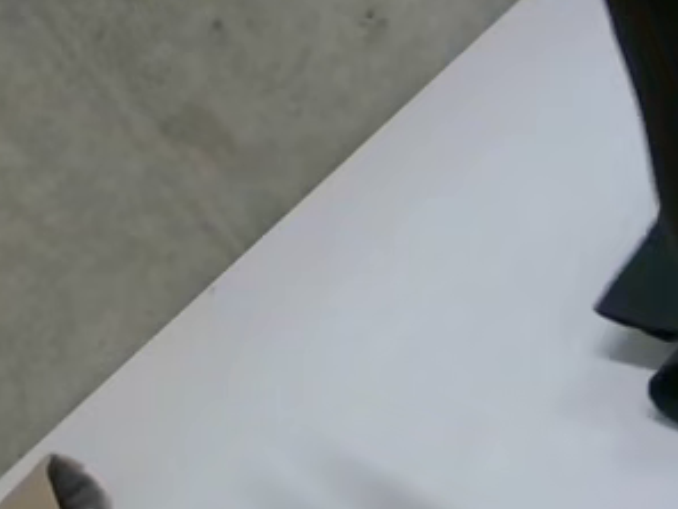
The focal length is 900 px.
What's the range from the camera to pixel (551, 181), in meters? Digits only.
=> 0.478
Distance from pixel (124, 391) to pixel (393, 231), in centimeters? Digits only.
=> 22.3
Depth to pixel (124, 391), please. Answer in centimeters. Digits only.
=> 62.1
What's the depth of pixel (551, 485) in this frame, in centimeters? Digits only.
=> 31.0
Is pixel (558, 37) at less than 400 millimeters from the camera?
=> No.
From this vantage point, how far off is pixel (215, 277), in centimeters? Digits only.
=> 70.7
